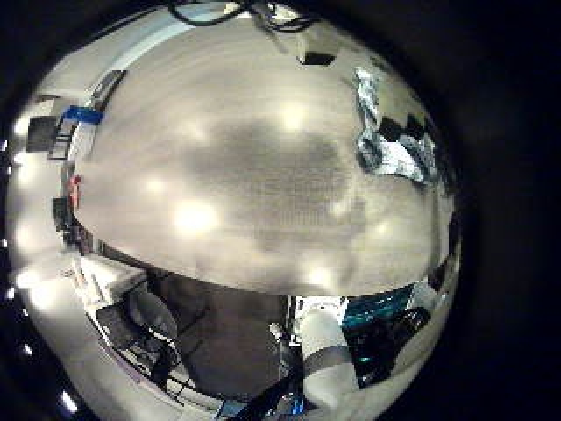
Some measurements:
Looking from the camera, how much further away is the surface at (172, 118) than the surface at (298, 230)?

Approximately 3.1 cm.

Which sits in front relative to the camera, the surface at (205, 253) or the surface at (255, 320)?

The surface at (205, 253).

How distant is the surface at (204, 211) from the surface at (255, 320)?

Approximately 125.5 cm.

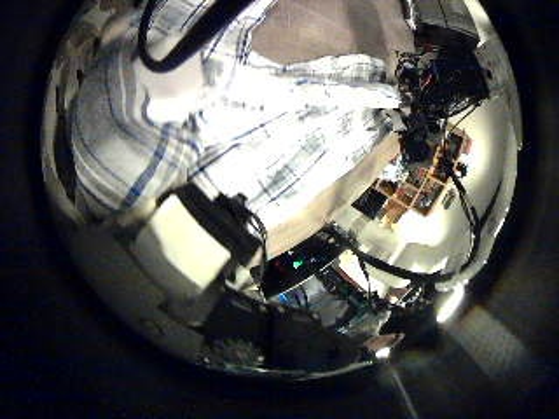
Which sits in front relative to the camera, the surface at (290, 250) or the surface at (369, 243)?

The surface at (369, 243).

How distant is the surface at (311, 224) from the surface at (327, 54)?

Approximately 33.8 cm.

